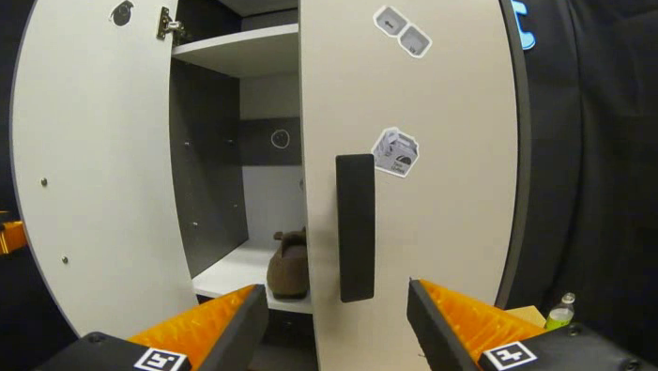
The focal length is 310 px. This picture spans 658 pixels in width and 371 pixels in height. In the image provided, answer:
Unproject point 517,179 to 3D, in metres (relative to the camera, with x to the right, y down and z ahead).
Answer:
(0.232, -0.002, 0.319)

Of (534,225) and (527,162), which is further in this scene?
(534,225)

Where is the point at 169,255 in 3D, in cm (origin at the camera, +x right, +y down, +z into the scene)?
(-24.5, 12.8, 41.0)

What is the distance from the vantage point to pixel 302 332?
60.9 cm

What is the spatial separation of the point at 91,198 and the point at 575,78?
4.676ft

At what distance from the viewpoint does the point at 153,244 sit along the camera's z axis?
1.227 ft

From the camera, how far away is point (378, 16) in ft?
0.899

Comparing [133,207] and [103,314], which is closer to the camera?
[103,314]

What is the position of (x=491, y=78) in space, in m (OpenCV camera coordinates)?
(0.192, -0.138, 0.296)

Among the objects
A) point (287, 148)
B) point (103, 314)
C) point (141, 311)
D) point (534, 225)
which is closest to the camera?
point (103, 314)

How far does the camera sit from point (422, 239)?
32.4 cm

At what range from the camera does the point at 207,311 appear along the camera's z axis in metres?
0.112

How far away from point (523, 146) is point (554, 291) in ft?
3.757

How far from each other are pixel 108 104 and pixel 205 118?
249 millimetres

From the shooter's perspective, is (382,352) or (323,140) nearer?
(323,140)

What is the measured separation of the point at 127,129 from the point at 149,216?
0.141 m

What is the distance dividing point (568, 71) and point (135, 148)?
134.0cm

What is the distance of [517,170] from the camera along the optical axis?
1.041 ft

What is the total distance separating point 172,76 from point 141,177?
0.192m

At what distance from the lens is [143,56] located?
1.038 feet

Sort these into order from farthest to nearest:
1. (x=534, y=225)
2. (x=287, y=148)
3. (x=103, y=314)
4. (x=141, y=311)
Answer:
1. (x=534, y=225)
2. (x=287, y=148)
3. (x=141, y=311)
4. (x=103, y=314)

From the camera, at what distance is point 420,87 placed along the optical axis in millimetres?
293

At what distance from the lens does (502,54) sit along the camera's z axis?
290 millimetres
